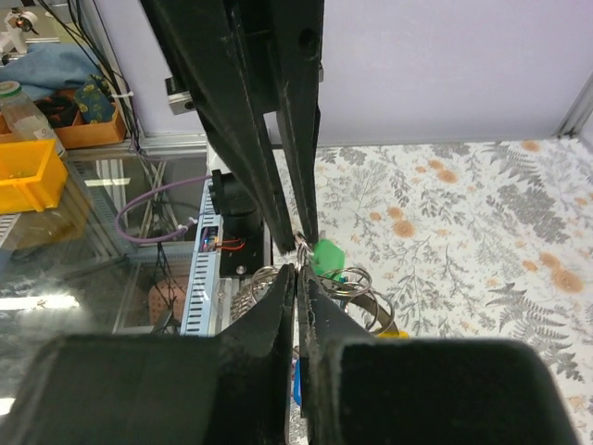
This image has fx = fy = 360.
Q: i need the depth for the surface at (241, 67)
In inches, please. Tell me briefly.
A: The camera is 4.9 in from the surface at (241, 67).
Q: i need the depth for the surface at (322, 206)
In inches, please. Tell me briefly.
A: The camera is 26.6 in from the surface at (322, 206).
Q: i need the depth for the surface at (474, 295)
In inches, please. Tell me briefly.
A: The camera is 21.8 in from the surface at (474, 295).
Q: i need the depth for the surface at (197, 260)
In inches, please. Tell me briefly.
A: The camera is 23.5 in from the surface at (197, 260).
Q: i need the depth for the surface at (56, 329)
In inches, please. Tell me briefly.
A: The camera is 20.3 in from the surface at (56, 329).
